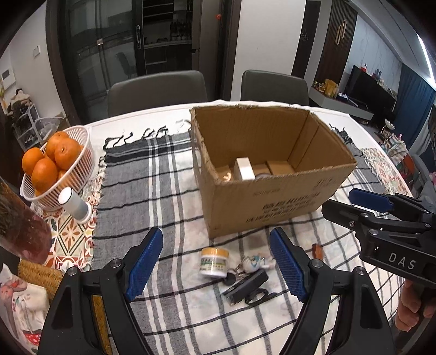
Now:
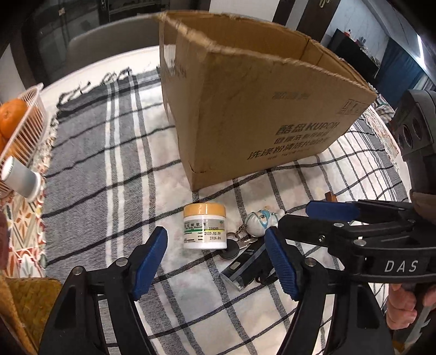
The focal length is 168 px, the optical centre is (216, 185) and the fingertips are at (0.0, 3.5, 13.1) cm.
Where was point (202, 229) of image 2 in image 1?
[212, 263]
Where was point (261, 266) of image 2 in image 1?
[249, 291]
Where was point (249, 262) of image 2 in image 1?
[240, 287]
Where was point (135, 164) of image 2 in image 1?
[171, 215]
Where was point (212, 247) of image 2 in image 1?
[217, 275]
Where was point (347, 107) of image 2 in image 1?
[321, 183]
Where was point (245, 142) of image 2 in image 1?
[241, 215]
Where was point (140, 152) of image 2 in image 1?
[175, 206]
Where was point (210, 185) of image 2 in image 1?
[221, 235]
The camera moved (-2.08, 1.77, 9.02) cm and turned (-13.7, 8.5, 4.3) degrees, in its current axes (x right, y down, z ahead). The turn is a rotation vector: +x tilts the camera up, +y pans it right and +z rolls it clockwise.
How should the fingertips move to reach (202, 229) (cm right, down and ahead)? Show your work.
In image 1: (212, 263)
Lens distortion: small
With the camera's turn undone = (212, 263) rotated by (13.7, -8.5, -4.3) degrees = (192, 220)
Shift in x = 192 − 202 = -10 px
Pixels from centre = 192 − 216 = -24 px
Depth = (focal length × move right − pixels from centre × move ahead) ÷ shift = (168 × (-2.08) − (-24) × 9.02) ÷ (-10) = (-349.44 − (-216.48)) ÷ (-10) = -132.96 ÷ (-10) = 13.3 cm
Right of the camera = (x − centre x) × depth ÷ focal length = (202 − 216) × 13.3 ÷ 168 = -1.1 cm
Down from the camera = (y − centre y) × depth ÷ focal length = (229 − 185) × 13.3 ÷ 168 = 3.5 cm
Offset = (right, down, depth) − fingertips = (-1.1, 3.5, 13.3) − (0.0, 3.5, 13.1) = (-1.1, 0.0, 0.2) cm
Between the fingers? yes
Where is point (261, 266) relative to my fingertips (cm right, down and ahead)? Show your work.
In image 1: (249, 291)
Lens distortion: too large to triangulate
Estimated depth ≈ 13.9 cm
Right of the camera ≈ 4.2 cm
Down from the camera ≈ 7.5 cm
Offset = (right, down, depth) − fingertips = (4.2, 7.5, 13.9) − (0.0, 3.5, 13.1) = (4.2, 4.0, 0.8) cm
Between the fingers? no
